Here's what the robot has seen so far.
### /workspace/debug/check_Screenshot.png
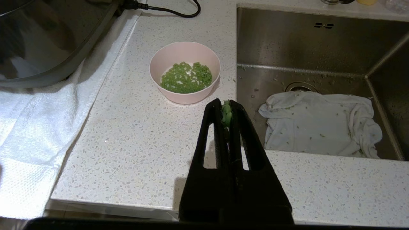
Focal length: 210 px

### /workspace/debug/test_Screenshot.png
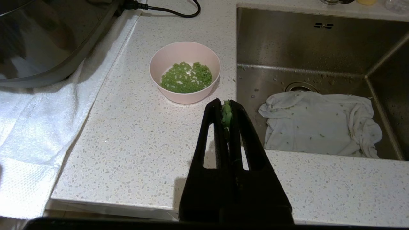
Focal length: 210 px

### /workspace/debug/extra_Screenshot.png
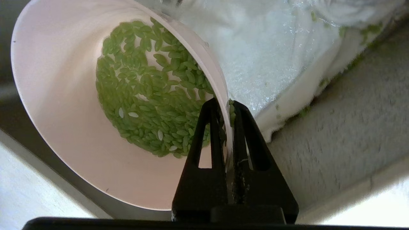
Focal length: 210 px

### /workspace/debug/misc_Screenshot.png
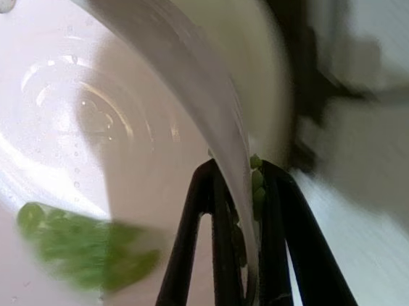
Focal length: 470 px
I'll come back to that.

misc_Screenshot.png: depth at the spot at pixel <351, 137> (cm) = 38.7
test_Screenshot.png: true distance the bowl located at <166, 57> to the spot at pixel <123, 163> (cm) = 19.5
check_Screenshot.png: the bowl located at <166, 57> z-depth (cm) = 37.0
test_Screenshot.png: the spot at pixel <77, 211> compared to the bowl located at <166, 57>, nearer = spot at pixel <77, 211>
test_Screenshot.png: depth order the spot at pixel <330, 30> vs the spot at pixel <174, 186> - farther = spot at pixel <330, 30>
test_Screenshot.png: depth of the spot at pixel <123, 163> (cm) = 29.2
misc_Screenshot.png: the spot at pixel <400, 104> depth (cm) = 39.3
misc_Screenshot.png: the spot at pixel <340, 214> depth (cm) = 38.9
